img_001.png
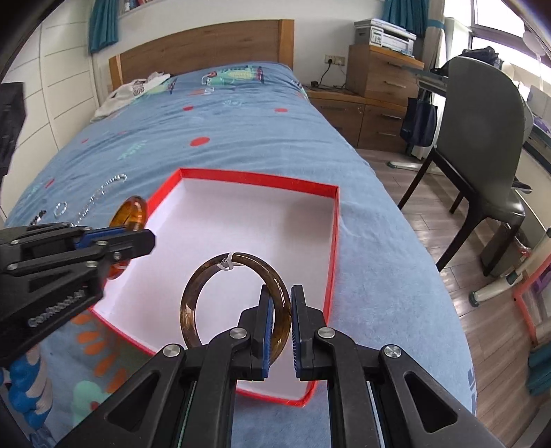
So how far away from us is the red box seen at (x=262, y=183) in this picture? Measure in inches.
9.6 in.
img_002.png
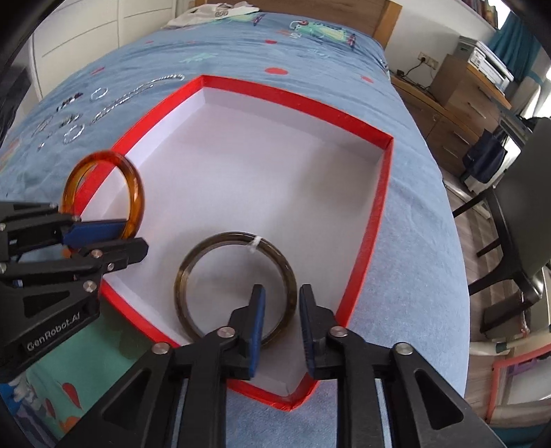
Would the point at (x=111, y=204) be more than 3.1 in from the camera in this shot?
Yes.
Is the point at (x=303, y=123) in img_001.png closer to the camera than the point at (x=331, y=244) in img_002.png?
No.
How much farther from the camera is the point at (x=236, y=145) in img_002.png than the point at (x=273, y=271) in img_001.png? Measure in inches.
2.6 in.
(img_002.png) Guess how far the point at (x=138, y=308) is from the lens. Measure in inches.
4.3 in.
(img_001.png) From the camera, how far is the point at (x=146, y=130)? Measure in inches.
20.8 in.
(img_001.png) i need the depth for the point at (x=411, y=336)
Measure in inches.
5.5 in.
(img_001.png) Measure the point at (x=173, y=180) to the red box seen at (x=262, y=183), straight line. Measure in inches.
4.5 in.
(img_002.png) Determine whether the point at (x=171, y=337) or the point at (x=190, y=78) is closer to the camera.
The point at (x=171, y=337).
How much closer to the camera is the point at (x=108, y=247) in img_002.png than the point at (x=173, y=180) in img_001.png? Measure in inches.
6.1 in.
